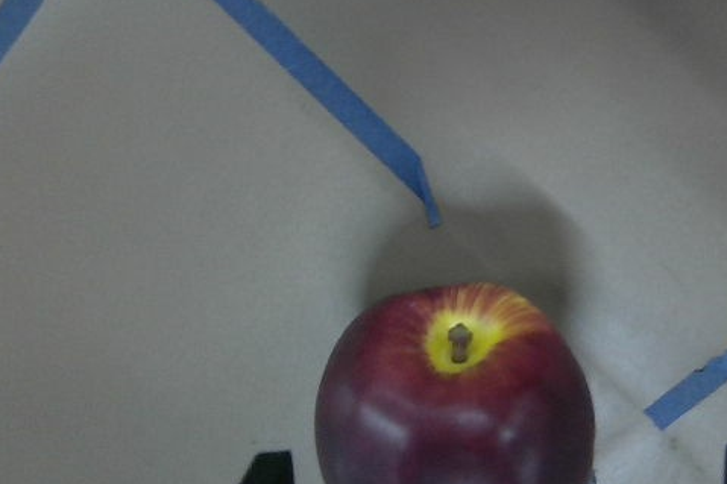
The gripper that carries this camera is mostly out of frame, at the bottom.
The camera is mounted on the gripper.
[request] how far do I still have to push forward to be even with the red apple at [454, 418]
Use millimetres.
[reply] 9 mm
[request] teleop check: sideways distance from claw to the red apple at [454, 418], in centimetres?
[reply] 1.1 cm left
